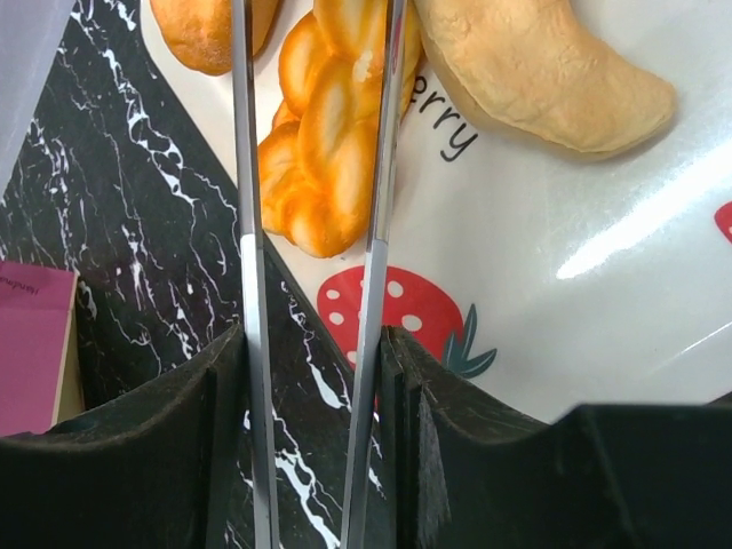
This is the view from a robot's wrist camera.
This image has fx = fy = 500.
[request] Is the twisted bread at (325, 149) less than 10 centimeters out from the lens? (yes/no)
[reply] no
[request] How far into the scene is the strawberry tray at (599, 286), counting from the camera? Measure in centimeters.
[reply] 17.3
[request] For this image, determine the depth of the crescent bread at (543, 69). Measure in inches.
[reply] 5.9
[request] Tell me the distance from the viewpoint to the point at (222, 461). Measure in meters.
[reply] 0.112
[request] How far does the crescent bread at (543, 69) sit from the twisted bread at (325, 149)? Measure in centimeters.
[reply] 8.9
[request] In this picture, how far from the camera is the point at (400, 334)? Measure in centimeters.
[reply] 14.0
